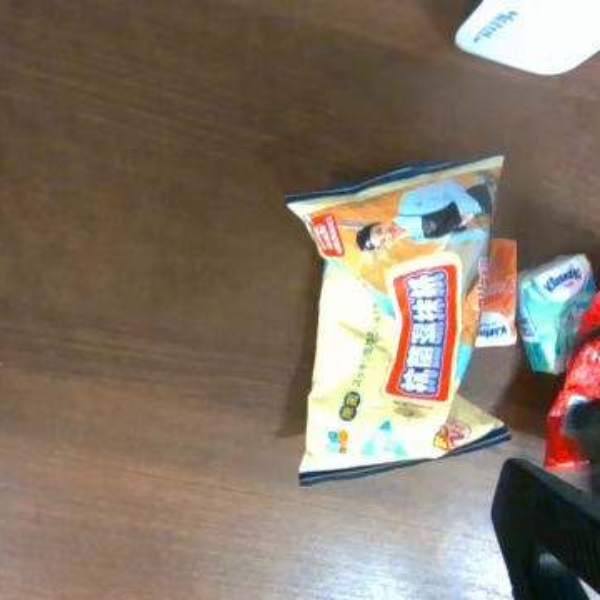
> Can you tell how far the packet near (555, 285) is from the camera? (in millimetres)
374 millimetres or so.
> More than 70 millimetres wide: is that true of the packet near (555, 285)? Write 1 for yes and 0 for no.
0
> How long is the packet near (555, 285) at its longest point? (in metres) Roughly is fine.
Somewhere around 0.08 metres.
